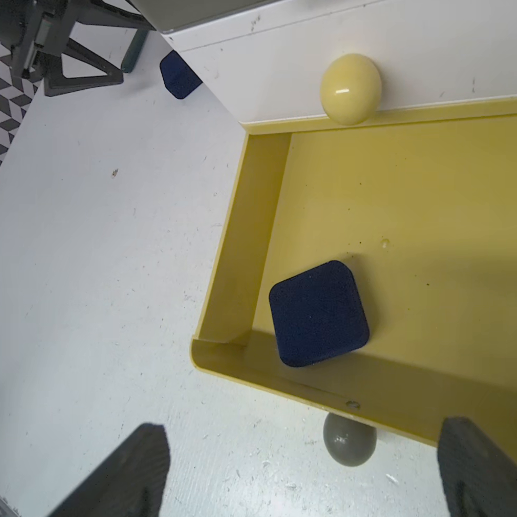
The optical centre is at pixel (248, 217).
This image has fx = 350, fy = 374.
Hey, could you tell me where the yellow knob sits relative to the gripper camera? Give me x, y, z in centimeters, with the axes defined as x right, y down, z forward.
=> (3.1, -6.2, 15.5)
